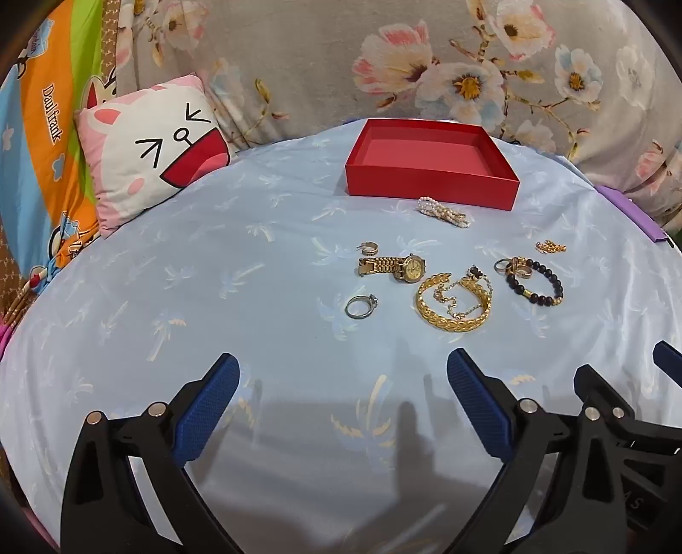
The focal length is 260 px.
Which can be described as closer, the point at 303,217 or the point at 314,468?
the point at 314,468

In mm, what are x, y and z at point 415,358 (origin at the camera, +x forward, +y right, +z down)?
(158, 48, 52)

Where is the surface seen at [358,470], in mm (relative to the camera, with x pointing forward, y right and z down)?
(108, 9, 99)

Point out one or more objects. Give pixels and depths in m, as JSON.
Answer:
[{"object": "bed", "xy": [212, 264], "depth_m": 0.252}, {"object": "red box", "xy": [431, 185], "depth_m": 0.315}]

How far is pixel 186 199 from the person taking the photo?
16.84 inches

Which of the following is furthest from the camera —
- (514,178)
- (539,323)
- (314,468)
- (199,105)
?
(199,105)

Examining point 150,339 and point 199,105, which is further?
point 199,105

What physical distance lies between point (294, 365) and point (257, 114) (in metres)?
0.63

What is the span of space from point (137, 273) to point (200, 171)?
0.33 meters

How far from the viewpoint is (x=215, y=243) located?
0.29 metres

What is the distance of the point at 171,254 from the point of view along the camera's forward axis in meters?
0.28

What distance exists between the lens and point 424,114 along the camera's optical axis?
50.9 cm

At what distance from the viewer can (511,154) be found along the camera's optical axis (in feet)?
1.40

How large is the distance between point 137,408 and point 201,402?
124 millimetres

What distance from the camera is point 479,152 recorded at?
431 millimetres

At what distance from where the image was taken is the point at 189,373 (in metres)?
0.15

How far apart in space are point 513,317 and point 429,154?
0.37 meters

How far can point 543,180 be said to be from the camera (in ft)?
1.21
